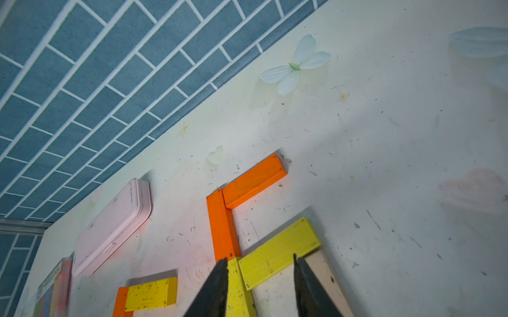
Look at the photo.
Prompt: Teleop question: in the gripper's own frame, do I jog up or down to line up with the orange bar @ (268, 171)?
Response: Down

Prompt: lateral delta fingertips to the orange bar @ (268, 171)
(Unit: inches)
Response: Right 0.6 inches

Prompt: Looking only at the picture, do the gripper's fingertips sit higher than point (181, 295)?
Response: Yep

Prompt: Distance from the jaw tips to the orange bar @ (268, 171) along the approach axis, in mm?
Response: Around 136 millimetres

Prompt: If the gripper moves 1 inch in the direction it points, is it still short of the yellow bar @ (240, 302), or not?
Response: Yep

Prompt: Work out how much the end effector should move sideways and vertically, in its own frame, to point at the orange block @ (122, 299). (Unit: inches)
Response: Left 8.1 inches; down 8.1 inches

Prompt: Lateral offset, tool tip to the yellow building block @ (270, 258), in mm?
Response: Right 14 millimetres

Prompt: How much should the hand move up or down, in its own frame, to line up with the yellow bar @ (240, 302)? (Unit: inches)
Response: Down 4.4 inches

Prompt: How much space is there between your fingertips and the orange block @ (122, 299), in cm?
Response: Around 30.6 centimetres

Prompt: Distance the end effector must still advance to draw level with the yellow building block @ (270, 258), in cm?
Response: Around 6.3 centimetres

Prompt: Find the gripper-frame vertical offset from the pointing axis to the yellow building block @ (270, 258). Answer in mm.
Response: Down 76 millimetres

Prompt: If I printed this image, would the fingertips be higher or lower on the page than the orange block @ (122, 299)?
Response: Higher

